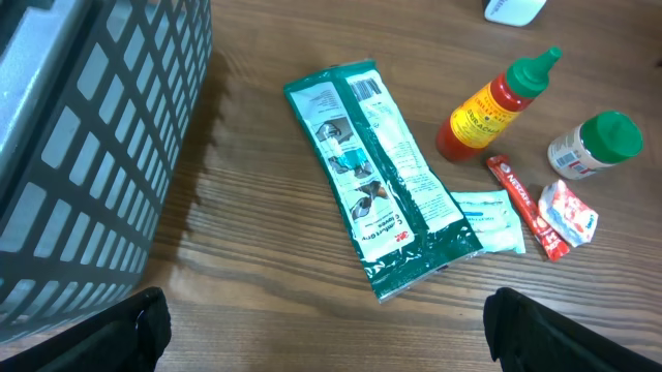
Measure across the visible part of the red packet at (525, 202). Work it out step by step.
Actual span ≈ 15.2 cm
Endpoints: (494, 156), (561, 255)
Span in pixels = sqrt((561 - 494)^2 + (255 - 156)^2) = 120 px
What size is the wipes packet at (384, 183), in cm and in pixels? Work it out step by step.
Actual span ≈ 29.4 cm
Endpoints: (328, 68), (429, 273)
Span in pixels = sqrt((429 - 328)^2 + (273 - 68)^2) = 229 px
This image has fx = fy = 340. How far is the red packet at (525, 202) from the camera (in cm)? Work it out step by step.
Depth = focal length * actual span / span in pixels = 340 * 15.2 / 120 = 43.1 cm
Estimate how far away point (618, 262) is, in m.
0.45
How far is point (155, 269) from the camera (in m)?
0.35
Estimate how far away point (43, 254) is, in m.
0.17
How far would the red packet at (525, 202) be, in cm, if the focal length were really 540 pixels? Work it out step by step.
Depth = focal length * actual span / span in pixels = 540 * 15.2 / 120 = 68.4 cm
